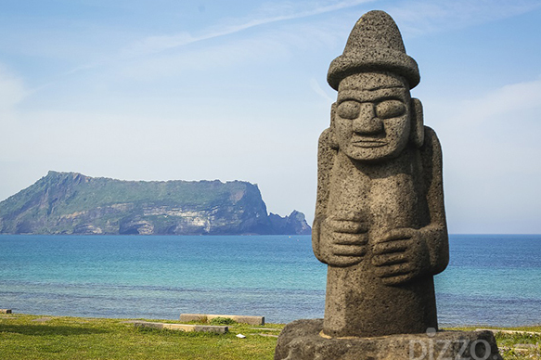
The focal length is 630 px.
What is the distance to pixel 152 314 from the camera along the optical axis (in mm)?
31397

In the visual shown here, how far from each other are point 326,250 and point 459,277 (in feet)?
196

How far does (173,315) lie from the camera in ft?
102

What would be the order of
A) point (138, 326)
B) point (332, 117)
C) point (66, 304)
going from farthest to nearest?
point (66, 304) > point (138, 326) > point (332, 117)

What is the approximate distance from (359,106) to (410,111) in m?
0.55

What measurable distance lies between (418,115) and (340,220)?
1372 millimetres

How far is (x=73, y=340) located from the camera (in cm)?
1355

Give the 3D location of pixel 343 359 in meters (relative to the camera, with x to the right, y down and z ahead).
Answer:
(0.69, 1.68, 5.91)

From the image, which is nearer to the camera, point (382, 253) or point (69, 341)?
point (382, 253)

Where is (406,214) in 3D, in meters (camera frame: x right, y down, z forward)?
(1.36, 0.35, 6.26)

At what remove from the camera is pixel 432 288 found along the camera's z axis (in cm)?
648

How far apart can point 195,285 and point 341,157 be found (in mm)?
47703

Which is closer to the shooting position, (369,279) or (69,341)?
(369,279)

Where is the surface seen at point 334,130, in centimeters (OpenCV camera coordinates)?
(68, -53, 669)

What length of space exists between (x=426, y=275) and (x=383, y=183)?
101 cm

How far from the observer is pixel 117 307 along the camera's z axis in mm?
34129

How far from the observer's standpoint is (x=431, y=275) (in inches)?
250

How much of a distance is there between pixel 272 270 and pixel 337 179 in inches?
2634

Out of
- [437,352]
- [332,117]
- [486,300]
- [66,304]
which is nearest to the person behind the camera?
[437,352]

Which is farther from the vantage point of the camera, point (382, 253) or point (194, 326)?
point (194, 326)

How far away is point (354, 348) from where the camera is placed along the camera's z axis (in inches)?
232

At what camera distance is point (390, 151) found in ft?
20.6

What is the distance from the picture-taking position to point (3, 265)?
251ft
